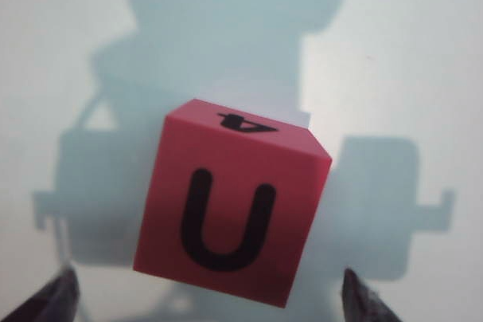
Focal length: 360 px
By how much, and which way, is the red block off to the side of the gripper? No need to be exact.
-> right 7 millimetres
Work out how far the red block is from the camera's viewpoint.
1. 460 millimetres
2. 110 millimetres
3. 225 millimetres
-> 2
